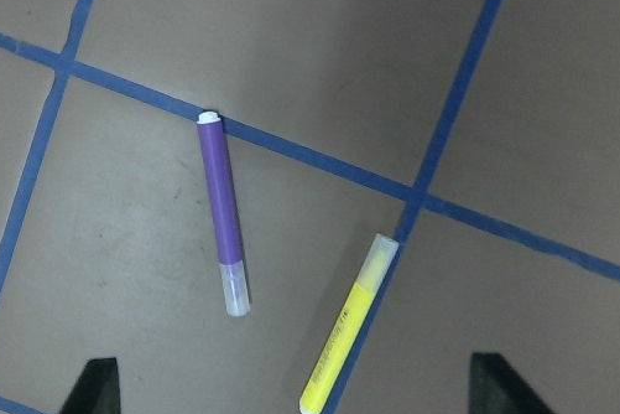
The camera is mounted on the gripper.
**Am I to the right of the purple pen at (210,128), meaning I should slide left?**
Yes

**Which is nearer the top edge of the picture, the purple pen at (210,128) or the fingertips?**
The purple pen at (210,128)

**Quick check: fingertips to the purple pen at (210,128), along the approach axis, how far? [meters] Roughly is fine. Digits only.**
0.21

